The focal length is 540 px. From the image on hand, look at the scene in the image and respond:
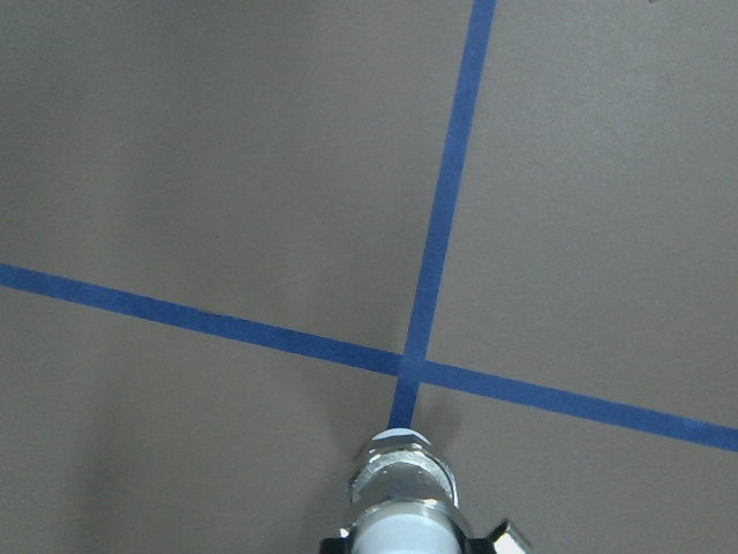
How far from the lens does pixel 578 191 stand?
0.241 m

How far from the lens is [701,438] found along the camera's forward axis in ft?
0.777

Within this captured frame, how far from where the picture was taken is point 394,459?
0.693ft

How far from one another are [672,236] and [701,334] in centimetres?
4.6

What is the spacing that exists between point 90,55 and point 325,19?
0.111m

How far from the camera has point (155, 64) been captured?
248 millimetres

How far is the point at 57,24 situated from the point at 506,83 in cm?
21.1

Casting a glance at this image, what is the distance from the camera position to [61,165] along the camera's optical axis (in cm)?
24.8

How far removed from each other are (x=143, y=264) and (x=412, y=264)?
0.123 metres

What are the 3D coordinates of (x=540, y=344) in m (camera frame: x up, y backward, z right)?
(-0.029, -0.240, 0.077)

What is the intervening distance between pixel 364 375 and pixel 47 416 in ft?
0.482

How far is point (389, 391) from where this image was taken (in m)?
0.241

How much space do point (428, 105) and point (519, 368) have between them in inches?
4.96

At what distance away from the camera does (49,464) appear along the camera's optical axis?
0.245 meters

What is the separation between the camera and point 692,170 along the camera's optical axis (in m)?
0.240

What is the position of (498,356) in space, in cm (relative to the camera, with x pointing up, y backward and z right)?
(-3.4, -24.0, 5.8)

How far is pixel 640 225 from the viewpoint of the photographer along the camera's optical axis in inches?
9.45

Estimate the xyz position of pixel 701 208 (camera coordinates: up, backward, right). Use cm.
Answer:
(3.2, -24.0, 14.9)
